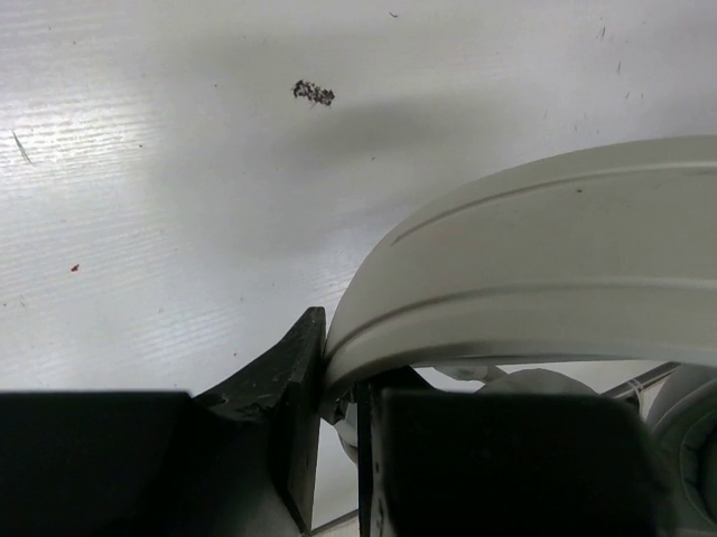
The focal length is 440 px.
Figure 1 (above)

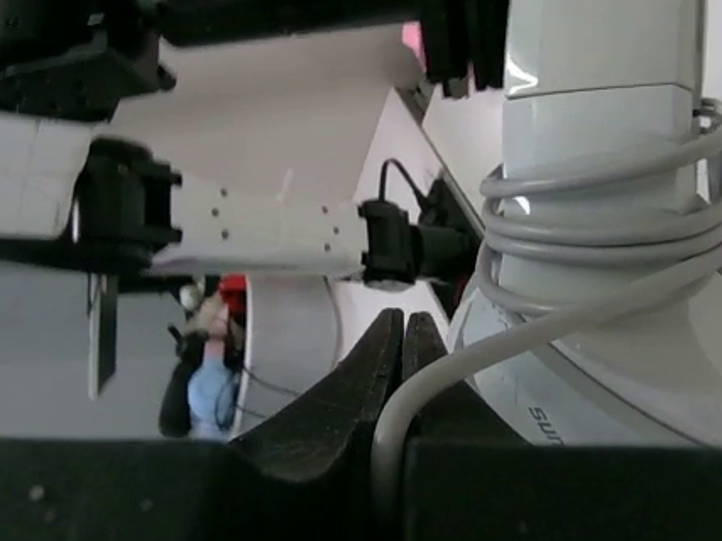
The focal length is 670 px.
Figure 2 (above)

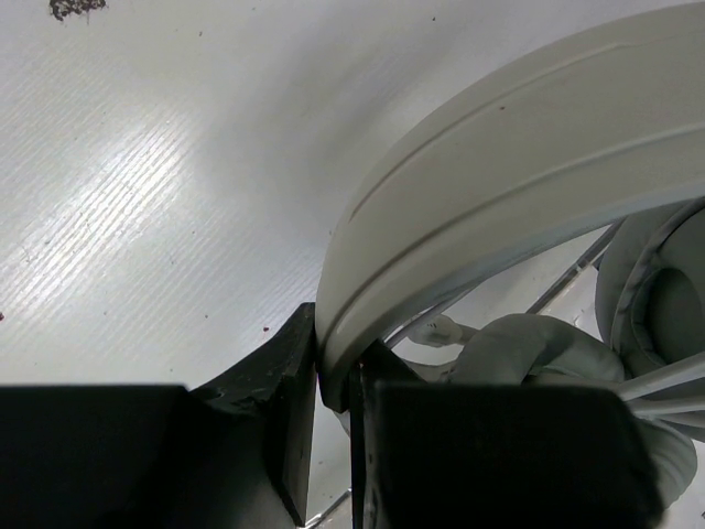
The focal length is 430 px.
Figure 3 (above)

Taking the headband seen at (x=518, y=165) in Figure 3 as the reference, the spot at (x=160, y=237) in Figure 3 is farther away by 20 cm.
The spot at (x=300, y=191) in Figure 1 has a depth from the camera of 31 cm.
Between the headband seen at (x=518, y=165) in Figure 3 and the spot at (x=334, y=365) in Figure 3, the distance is 6 cm.
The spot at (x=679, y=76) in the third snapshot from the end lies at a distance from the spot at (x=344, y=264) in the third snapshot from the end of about 37 cm.
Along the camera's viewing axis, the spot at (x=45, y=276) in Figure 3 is 27 cm out.
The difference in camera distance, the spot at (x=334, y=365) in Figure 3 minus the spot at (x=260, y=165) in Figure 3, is -18 cm.
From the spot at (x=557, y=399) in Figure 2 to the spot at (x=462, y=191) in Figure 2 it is 61 cm.
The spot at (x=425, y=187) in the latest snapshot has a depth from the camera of 9 cm.
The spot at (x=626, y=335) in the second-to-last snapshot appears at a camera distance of 15 cm.
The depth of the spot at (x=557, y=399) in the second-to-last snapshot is 15 cm.
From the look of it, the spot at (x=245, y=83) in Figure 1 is 28 cm from the camera.
